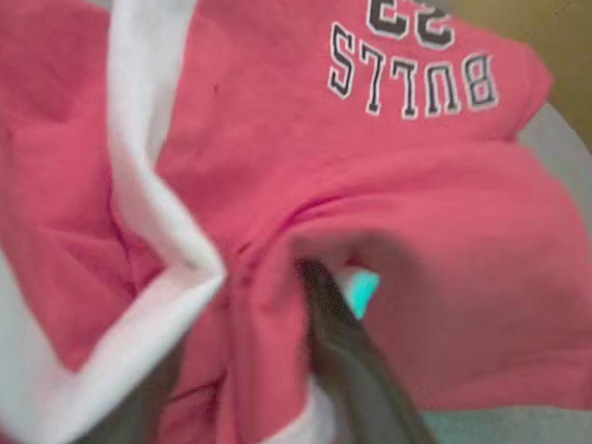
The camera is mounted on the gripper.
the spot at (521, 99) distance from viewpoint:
162 mm
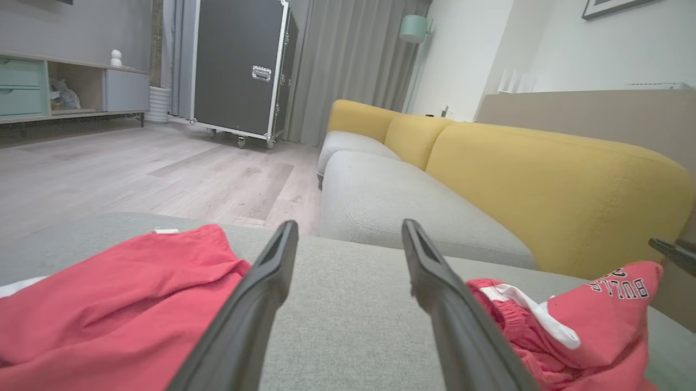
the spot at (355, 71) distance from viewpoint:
3294 mm
